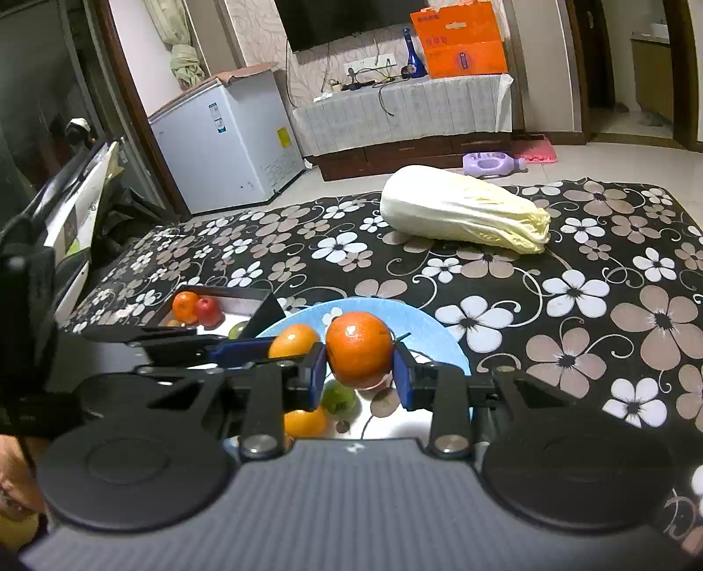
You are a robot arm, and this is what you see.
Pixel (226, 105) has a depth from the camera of one hundred sixty-one centimetres.
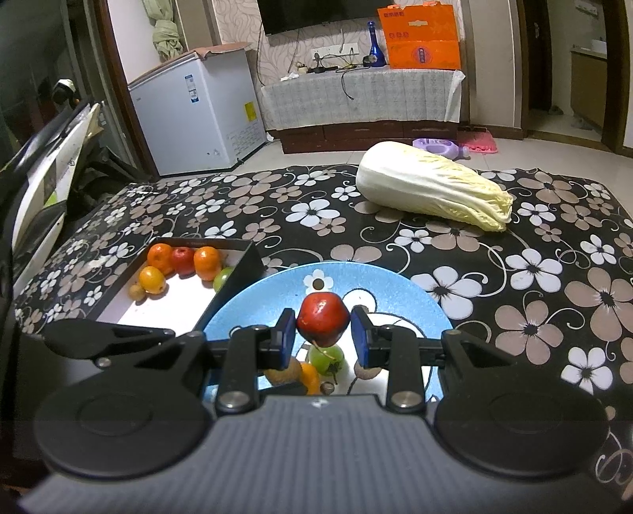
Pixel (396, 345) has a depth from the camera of eight centimetres.
